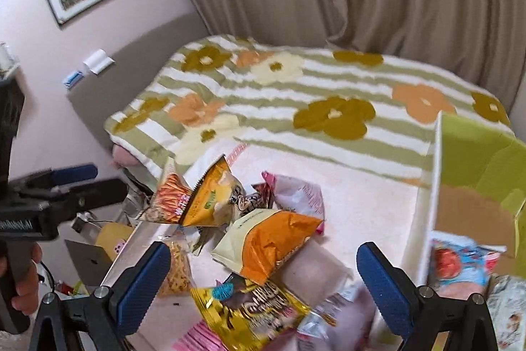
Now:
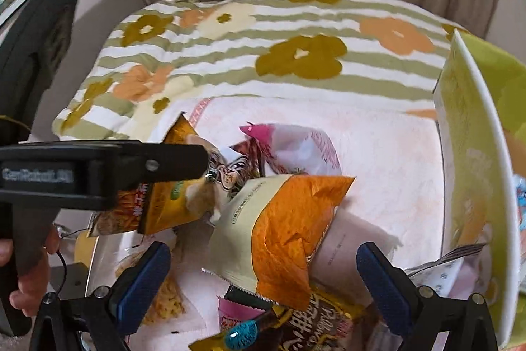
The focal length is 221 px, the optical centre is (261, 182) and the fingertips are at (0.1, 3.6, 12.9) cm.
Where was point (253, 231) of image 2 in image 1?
[246, 235]
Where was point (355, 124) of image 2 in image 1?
[346, 184]
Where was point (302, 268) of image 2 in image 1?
[270, 264]
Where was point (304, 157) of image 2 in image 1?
[296, 201]
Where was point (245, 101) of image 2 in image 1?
[272, 152]
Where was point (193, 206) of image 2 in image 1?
[217, 216]
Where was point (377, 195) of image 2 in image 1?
[348, 238]
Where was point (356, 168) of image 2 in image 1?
[337, 216]
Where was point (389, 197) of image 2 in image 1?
[357, 241]
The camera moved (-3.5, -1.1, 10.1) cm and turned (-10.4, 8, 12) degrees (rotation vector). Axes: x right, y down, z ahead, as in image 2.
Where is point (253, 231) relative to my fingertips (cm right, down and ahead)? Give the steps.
In image 1: (246, 235)
Lens distortion: too large to triangulate
Depth by eye ~ 13.9 cm
Right of the camera = (x - centre x) * depth / focal length = (253 - 261) * 13.9 / 221 = -0.5 cm
Down from the camera = (y - centre y) * depth / focal length = (231 - 182) * 13.9 / 221 = 3.1 cm
From the fingertips = (right, down, depth) - fingertips = (-0.5, 3.1, 13.9) - (0.1, 3.6, 12.9) = (-0.6, -0.5, 1.0) cm
Between the fingers? maybe
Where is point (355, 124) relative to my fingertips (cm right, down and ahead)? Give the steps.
In image 1: (346, 184)
Lens distortion: small
Corrected for the turn = (346, 184) rotated by (10.4, -8, -12) degrees = (308, 130)
Shift in x = 308 - 355 = -47 px
Pixels from centre = 308 - 261 = 47 px
Depth = (focal length * move right - pixels from centre * move ahead) / shift = (221 * (-3.5) - 47 * 10.1) / (-47) = (-773.5 - 474.7) / (-47) = -1248.2 / (-47) = 26.6 cm
Right of the camera ~ 12.4 cm
Down from the camera ~ -7.6 cm
From the fingertips = (right, down, depth) - fingertips = (12.4, -7.6, 26.6) - (0.1, 3.6, 12.9) = (12.3, -11.2, 13.7) cm
Between the fingers? no
